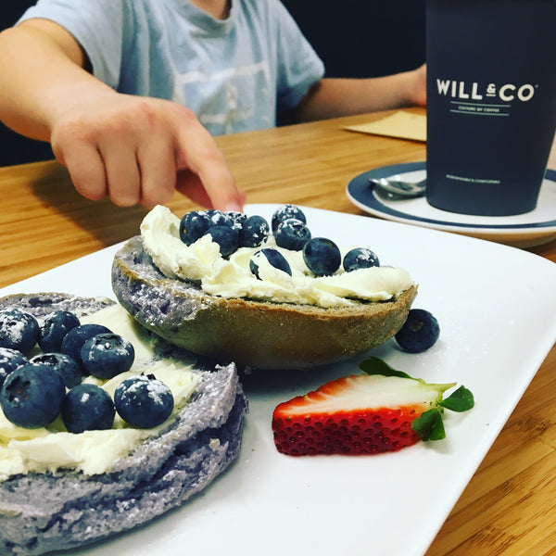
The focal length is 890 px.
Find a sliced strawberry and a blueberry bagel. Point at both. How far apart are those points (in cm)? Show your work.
Sliced strawberry: at (361, 413), depth ≈ 26.6 cm
Blueberry bagel: at (248, 301), depth ≈ 28.2 cm
Offset across the image ≈ 4.8 cm
Depth offset = 28.2 − 26.6 = 1.6 cm
Total distance = √(offset across the image² + depth offset²) = √(4.8² + 1.6²) = 5.1 cm
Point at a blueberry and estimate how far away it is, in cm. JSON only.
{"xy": [144, 401], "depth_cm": 25.0}
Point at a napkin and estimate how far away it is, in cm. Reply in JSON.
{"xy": [396, 126], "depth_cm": 67.6}
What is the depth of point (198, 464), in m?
0.251
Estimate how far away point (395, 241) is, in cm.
39.2
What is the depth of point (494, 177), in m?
0.405
